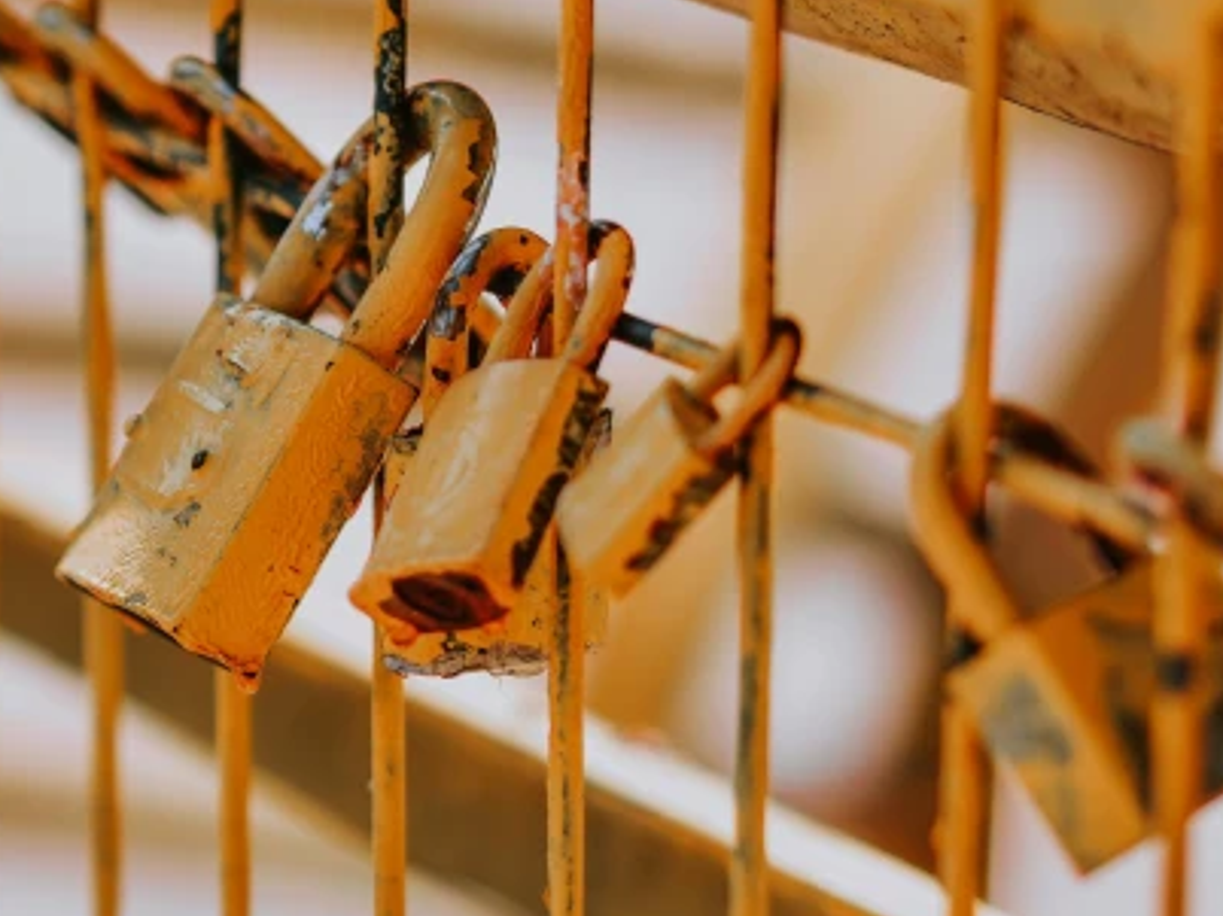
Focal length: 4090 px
What's the distance from my viewpoint to the rusty padlock at pixel (278, 412) (mm)? Tell me briefly.
Answer: Somewhere near 469 mm.
Can you tell if pixel (454, 321) is more than 300 mm away from the camera? Answer yes or no.
Answer: yes
How far is the metal loop at pixel (430, 217) from where the picture was taken (mm)? Tell me briefly.
Answer: 474 mm.
please estimate depth for pixel (211, 403)
Answer in mm. Tell me briefly.
Answer: Depth: 476 mm.
